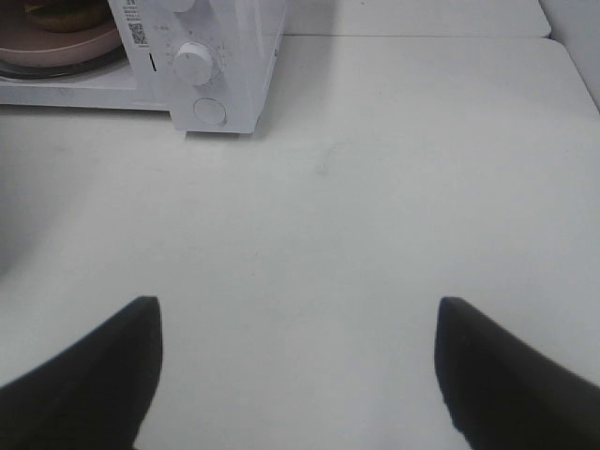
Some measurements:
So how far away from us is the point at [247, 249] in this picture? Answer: 44.1 cm
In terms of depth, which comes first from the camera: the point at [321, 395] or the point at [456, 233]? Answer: the point at [321, 395]
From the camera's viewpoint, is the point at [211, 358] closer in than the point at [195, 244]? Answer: yes
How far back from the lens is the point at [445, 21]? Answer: 71.8 cm
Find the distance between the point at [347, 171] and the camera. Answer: 50.8 cm
